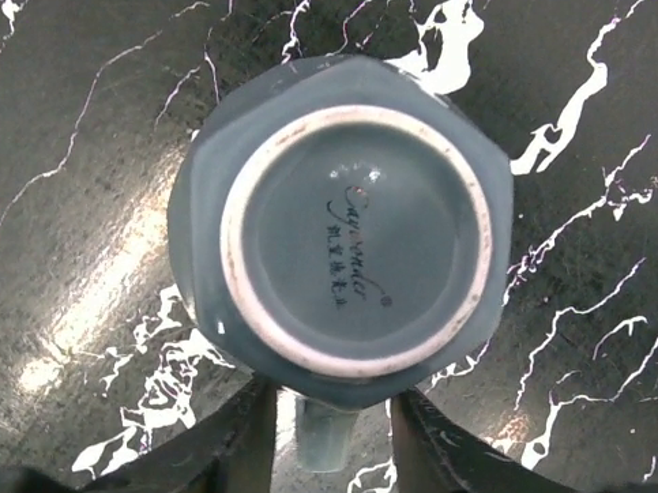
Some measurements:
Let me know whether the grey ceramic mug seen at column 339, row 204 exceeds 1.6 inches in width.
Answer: yes
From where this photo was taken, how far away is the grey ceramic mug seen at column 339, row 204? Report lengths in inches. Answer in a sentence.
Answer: Along the camera's viewing axis, the grey ceramic mug seen at column 339, row 204 is 3.5 inches out.
